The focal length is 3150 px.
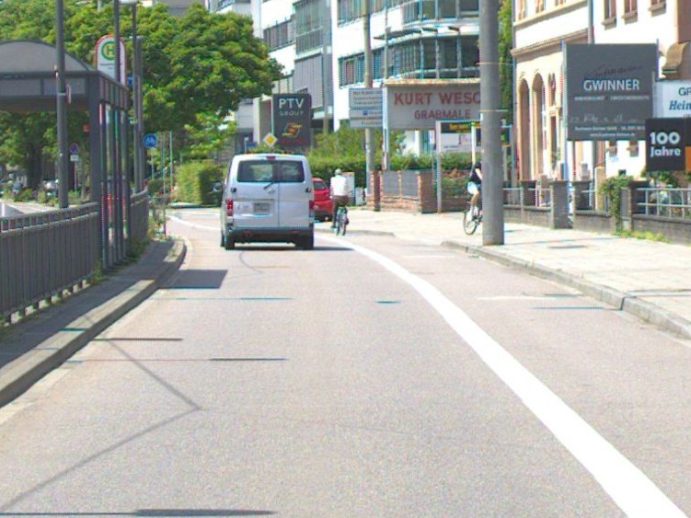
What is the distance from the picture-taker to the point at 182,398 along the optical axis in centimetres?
2145

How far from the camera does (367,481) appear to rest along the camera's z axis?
15.2 metres

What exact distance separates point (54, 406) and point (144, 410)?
60 cm

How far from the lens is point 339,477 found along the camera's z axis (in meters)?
15.6

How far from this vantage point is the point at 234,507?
553 inches

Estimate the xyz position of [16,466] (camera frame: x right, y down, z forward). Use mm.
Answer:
(-1658, 1037, 15895)

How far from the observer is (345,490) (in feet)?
48.9

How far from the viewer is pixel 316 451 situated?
17159 millimetres

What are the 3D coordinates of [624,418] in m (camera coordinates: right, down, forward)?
(1.74, 0.99, 19.67)

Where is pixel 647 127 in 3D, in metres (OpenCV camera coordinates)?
(6.90, -2.98, 71.87)

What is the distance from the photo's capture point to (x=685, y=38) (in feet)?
244

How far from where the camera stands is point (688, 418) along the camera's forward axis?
19618 millimetres

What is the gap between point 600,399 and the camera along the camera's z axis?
21.5m

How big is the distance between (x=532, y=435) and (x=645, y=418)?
1501mm
